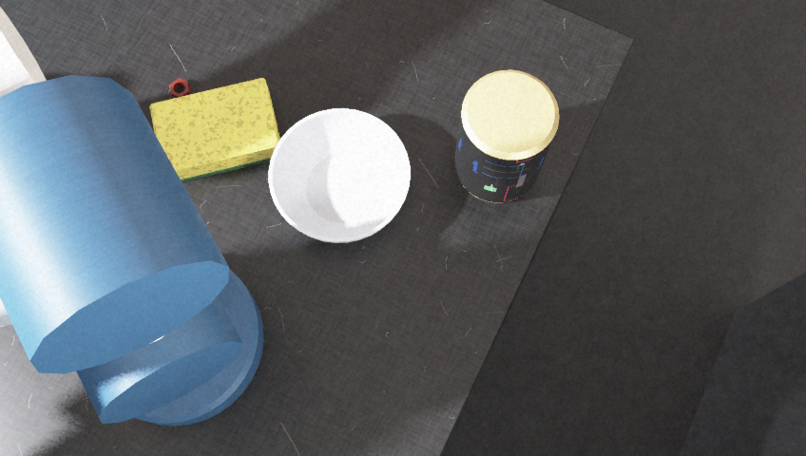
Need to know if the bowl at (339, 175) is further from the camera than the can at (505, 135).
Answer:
yep
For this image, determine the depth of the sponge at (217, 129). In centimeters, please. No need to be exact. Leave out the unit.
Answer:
74
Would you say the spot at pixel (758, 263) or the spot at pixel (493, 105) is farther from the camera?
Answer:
spot at pixel (758, 263)
